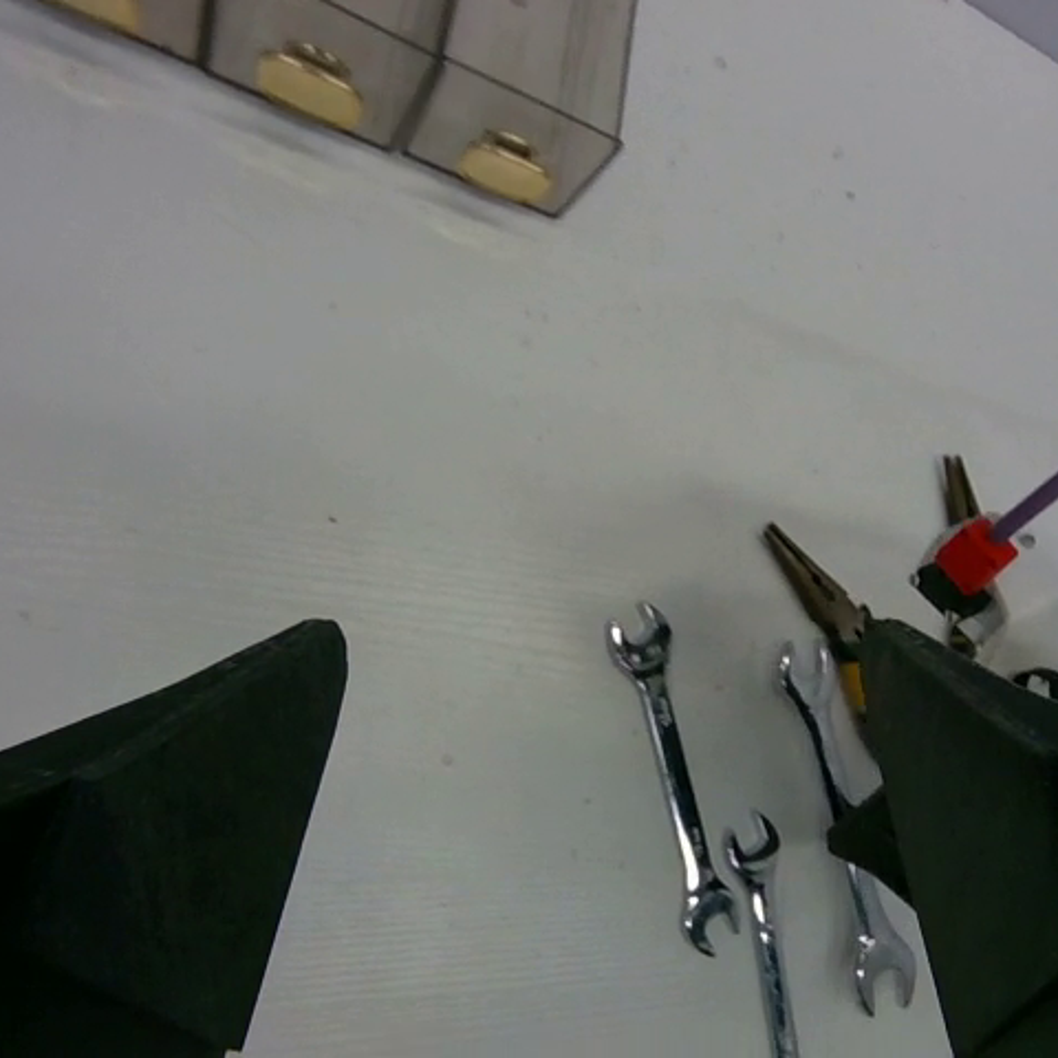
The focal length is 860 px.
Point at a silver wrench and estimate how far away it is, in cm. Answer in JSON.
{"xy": [640, 655], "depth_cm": 38.7}
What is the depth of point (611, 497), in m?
0.40
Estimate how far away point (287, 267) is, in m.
0.34
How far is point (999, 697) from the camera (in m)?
0.10
